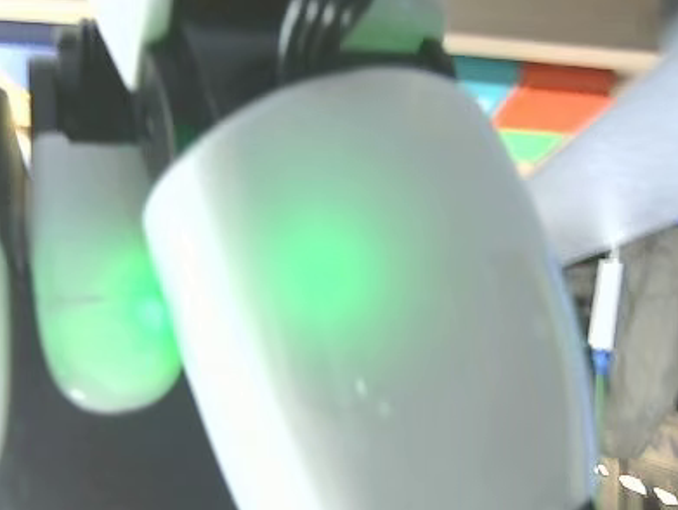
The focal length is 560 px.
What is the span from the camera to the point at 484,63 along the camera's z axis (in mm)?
170

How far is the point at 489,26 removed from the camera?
16.0cm

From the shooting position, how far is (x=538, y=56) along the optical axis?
16.7cm

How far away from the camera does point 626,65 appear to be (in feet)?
0.56
